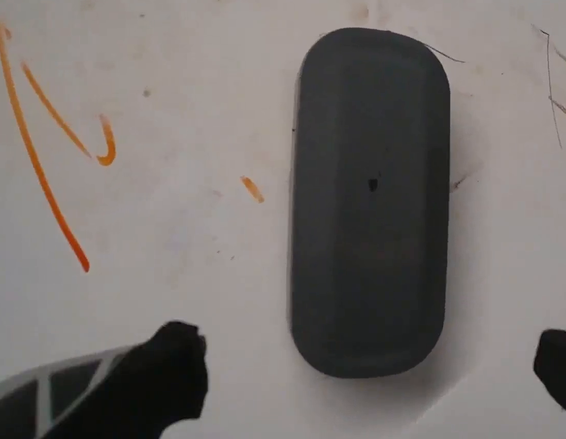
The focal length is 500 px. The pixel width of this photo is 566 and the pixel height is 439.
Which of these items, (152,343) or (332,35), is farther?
(332,35)

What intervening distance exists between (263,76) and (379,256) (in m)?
0.08

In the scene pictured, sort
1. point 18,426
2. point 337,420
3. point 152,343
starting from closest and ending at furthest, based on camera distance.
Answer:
point 18,426 → point 152,343 → point 337,420

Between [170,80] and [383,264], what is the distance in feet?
0.33

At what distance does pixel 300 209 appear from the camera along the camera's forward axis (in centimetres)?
17.4

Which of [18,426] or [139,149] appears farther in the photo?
[139,149]

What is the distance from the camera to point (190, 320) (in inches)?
7.39

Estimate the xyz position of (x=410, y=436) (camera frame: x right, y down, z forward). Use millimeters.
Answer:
(51, 92, 203)

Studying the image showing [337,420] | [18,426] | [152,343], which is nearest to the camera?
[18,426]

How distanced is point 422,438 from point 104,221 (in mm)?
154

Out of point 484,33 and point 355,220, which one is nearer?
point 355,220

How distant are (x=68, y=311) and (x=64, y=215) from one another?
0.03 m

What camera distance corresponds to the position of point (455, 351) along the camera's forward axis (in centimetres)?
20.6

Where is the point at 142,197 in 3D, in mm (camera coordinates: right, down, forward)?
(-50, -8, 185)

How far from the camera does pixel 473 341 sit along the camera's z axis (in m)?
0.21

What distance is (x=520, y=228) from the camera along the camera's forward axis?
212mm

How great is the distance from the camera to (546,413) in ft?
0.71

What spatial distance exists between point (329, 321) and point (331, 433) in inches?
2.20

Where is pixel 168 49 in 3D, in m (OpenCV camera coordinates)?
(-0.043, -0.062, 0.185)

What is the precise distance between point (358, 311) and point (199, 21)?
121mm

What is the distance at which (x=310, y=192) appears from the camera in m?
0.17

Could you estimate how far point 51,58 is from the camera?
0.18m

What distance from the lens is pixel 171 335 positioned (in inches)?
4.10
